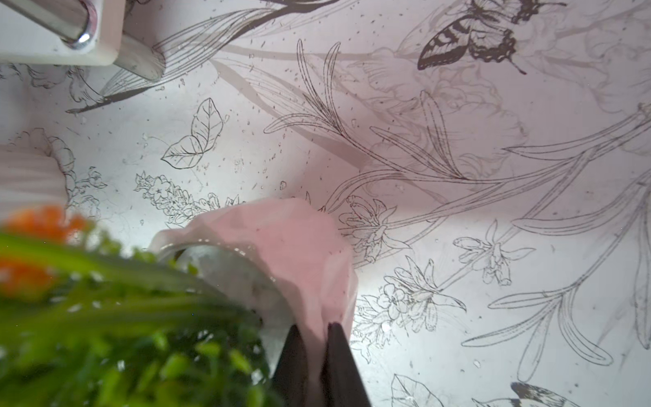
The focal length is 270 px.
From where the picture was taken, point (554, 91) is about 7.0 inches away.
In camera coordinates, point (18, 102) has a depth of 10.3 inches.
The range from the camera to point (83, 186) is 9.8 inches.
Relative to the camera, point (93, 218) sits at a depth of 9.7 inches.
As the crow flies, point (18, 102) to point (576, 175) is 19.0 inches.
